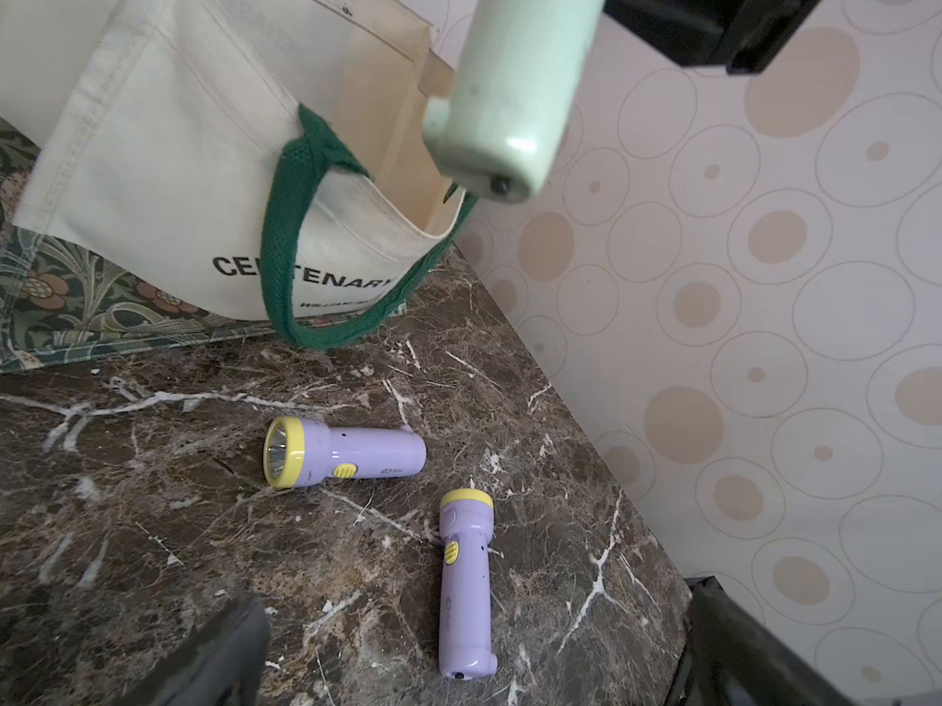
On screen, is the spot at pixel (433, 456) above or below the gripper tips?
above
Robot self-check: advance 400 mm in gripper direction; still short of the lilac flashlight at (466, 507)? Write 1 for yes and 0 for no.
0
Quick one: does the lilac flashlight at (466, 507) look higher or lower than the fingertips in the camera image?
higher
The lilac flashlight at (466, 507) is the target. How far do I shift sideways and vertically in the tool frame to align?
left 7 mm / down 152 mm
